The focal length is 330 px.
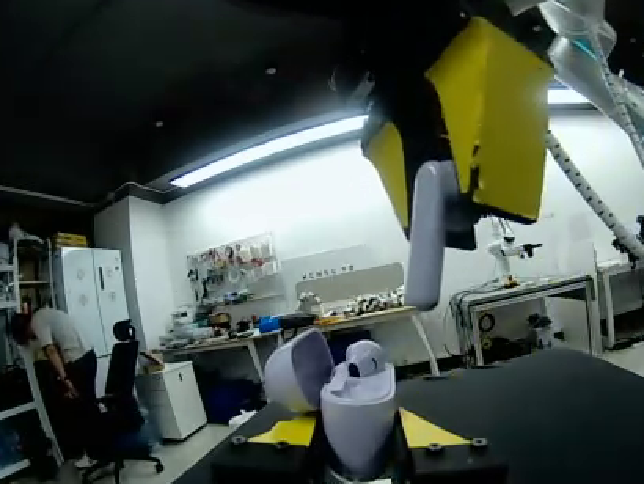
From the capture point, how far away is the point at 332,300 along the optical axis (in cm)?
305.1

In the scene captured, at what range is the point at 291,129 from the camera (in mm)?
3164

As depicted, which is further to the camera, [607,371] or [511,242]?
[511,242]

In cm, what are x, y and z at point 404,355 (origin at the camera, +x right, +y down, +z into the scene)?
(73.2, 101.7, 278.3)

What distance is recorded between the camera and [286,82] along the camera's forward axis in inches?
126.55

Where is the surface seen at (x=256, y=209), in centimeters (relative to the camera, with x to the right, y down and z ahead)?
(-70.3, -35.4, 352.7)

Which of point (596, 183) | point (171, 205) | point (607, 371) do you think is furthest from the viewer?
point (171, 205)

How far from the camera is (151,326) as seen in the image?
3.168 meters

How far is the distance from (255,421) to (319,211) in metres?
2.828

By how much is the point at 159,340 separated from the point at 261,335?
1399 millimetres

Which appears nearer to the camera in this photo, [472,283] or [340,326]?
[340,326]

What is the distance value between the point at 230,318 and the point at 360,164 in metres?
2.081

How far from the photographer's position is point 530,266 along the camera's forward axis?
2.573 meters

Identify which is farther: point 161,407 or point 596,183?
point 596,183

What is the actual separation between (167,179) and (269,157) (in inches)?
49.48

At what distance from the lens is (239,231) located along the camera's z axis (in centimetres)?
354.3

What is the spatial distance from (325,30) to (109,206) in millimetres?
3105

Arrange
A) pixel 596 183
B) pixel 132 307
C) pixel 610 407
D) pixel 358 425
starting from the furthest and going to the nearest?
pixel 132 307 > pixel 596 183 > pixel 610 407 > pixel 358 425

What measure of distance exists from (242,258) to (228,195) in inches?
30.22

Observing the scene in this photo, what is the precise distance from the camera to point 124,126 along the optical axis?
3.165m

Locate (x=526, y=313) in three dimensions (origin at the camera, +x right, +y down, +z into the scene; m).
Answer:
(1.859, 0.612, 2.554)

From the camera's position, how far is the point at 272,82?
3.174 m

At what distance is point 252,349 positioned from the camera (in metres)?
2.727
